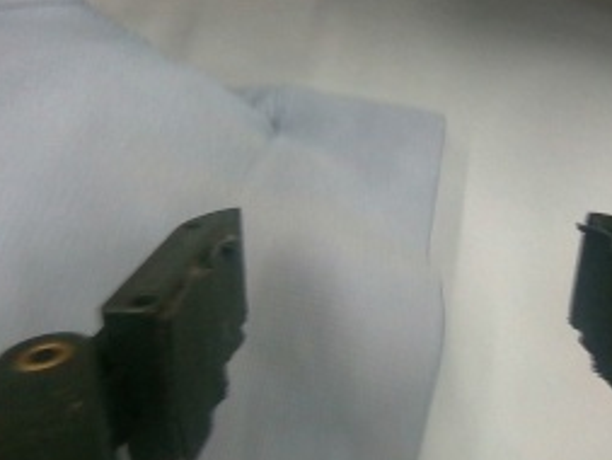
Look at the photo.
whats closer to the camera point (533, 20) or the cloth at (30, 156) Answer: The cloth at (30, 156)
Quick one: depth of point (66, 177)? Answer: 18.2 centimeters
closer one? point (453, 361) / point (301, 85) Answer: Point (453, 361)
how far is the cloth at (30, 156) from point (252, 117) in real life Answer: 7.6 centimeters
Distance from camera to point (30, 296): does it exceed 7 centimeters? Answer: Yes
